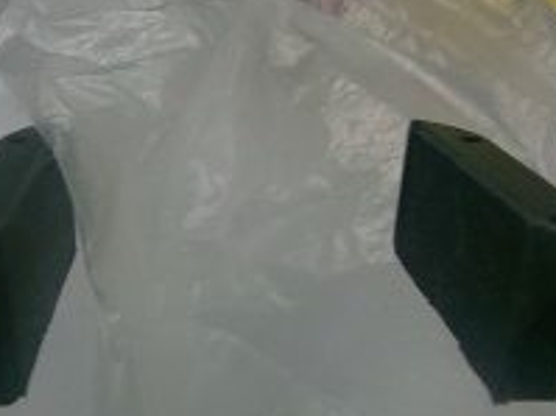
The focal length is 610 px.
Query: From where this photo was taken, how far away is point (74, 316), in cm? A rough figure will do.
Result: It's about 17 cm away.
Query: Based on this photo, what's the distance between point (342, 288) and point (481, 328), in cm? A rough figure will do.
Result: 9 cm
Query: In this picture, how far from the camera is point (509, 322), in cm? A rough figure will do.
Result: Point (509, 322) sits about 8 cm away.
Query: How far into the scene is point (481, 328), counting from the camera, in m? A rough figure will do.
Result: It's about 0.09 m away.
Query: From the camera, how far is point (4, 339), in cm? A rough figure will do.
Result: Somewhere near 7 cm.
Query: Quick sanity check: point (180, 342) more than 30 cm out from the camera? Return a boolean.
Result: False
